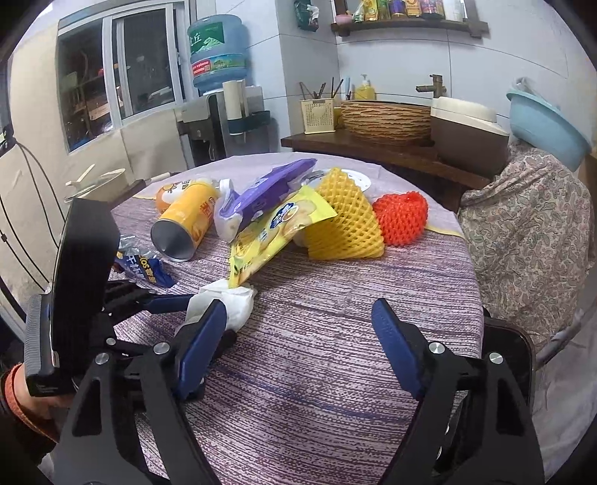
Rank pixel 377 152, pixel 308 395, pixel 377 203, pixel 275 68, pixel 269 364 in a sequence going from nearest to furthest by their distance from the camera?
pixel 308 395, pixel 269 364, pixel 377 203, pixel 377 152, pixel 275 68

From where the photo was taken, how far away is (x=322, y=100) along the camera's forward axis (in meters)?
0.829

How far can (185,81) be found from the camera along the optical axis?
899 mm

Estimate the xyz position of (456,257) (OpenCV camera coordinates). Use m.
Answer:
(0.194, 0.020, 0.235)

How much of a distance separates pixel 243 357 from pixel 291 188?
0.651 ft

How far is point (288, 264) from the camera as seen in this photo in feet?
0.855

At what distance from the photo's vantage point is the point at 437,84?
2.076 feet

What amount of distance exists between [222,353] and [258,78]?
1110 millimetres

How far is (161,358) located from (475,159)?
0.663 m

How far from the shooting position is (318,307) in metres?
0.208

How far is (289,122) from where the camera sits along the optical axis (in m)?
0.902

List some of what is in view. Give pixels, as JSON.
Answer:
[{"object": "white plate", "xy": [356, 178]}]

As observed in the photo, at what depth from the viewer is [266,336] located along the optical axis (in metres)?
0.187

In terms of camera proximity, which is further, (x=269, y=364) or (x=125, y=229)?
(x=125, y=229)

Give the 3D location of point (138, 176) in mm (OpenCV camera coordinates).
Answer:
(-804, -321, 909)

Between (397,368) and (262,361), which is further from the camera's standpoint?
(262,361)

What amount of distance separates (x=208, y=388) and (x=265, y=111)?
3.304 feet

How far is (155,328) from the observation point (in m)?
0.191
